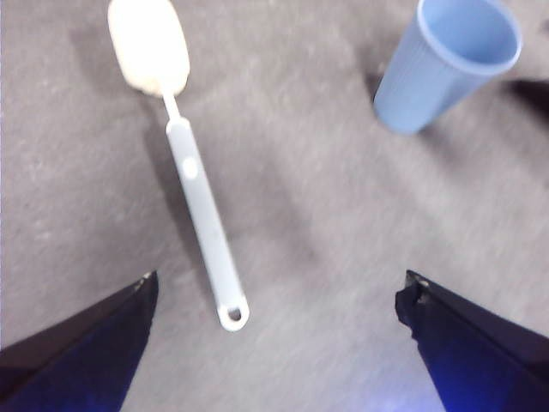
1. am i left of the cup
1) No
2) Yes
2)
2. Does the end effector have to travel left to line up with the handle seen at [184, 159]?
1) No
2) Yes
2)
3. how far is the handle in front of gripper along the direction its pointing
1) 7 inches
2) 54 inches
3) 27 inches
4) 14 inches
1)
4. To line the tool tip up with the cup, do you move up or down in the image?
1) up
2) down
1)
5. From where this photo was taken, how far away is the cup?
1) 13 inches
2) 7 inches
1)
